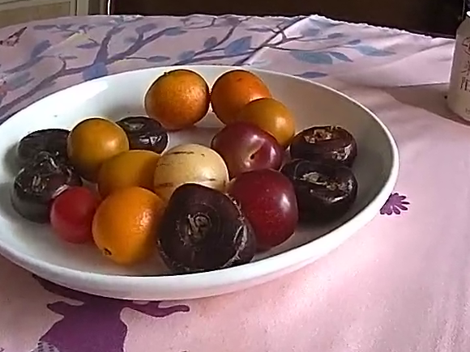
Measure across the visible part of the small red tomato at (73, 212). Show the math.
Physical size ≈ 2.9 cm
Edge pixels: (67, 243), (79, 186)
Apparent size = √((79 - 67)² + (243 - 186)²) = 58 px
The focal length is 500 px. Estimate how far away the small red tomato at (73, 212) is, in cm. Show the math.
Depth = focal length × physical size / apparent size = 500 × 2.9 / 58 = 25.0 cm
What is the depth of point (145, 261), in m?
0.24
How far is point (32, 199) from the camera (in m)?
0.25
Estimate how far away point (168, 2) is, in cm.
116.2
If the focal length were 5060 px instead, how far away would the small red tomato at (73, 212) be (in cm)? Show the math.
Depth = focal length × physical size / apparent size = 5060 × 2.9 / 58 = 253.0 cm
